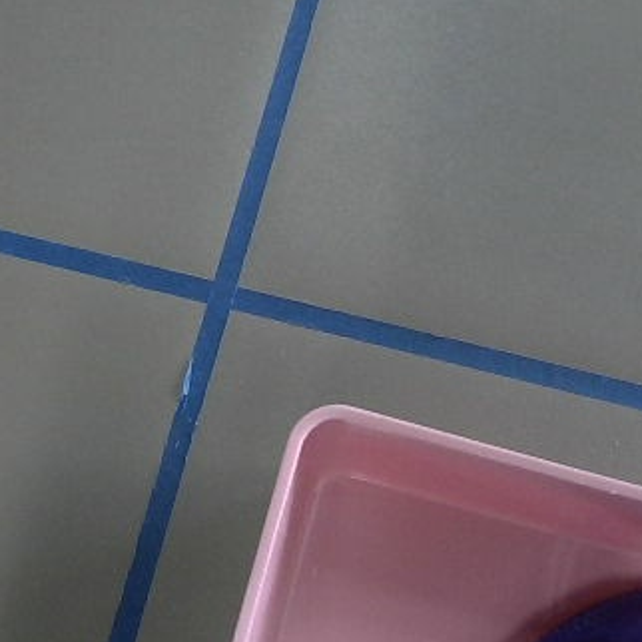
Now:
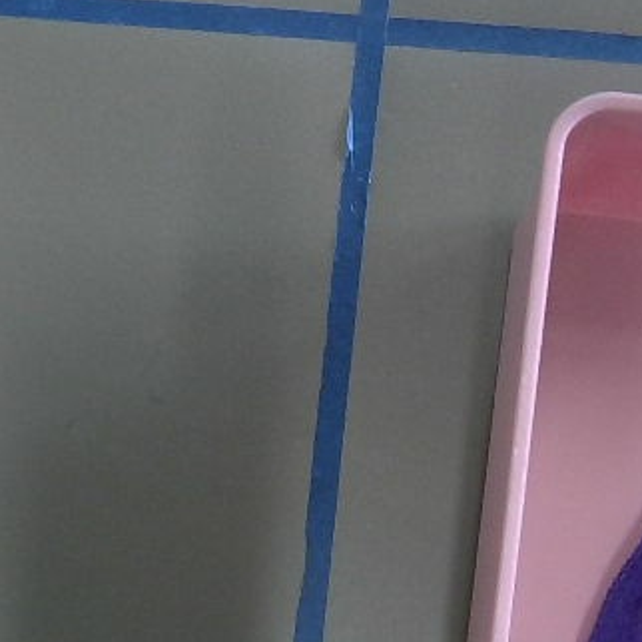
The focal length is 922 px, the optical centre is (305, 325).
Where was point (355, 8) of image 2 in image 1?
[211, 275]
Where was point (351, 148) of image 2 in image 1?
[186, 393]
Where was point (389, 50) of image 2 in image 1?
[233, 314]
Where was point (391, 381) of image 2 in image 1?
[184, 607]
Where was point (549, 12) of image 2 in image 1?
[371, 305]
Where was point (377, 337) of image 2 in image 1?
[179, 564]
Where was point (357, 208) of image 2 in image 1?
[182, 445]
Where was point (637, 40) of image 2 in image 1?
[440, 340]
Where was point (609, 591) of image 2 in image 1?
out of view
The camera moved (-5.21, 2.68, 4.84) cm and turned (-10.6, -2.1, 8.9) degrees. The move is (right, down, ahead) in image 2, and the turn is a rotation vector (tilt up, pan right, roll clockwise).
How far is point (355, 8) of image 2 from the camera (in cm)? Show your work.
Same point in image 1: (211, 275)
Lens distortion: small
Corrected for the turn = (211, 275) rotated by (10.6, 2.1, -8.9) degrees = (223, 114)
Parallax in x = 223 - 355 = -132 px
Pixels from centre = 223 - 305 = -82 px
Depth = (focal length × move right - pixels from centre × move ahead) / parallax = (922 × (-5.21) - (-82) × 4.84) / (-132) = (-4803.62 - (-396.88)) / (-132) = -4406.74 / (-132) = 33.4 cm
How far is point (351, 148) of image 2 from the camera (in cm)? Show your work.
Same point in image 1: (186, 393)
Lens distortion: small
Corrected for the turn = (186, 393) rotated by (10.6, 2.1, -8.9) degrees = (219, 238)
Parallax in x = 219 - 351 = -132 px
Pixels from centre = 219 - 305 = -86 px
Depth = (focal length × move right - pixels from centre × move ahead) / parallax = (922 × (-5.21) - (-86) × 4.84) / (-132) = (-4803.62 - (-416.24)) / (-132) = -4387.38 / (-132) = 33.2 cm
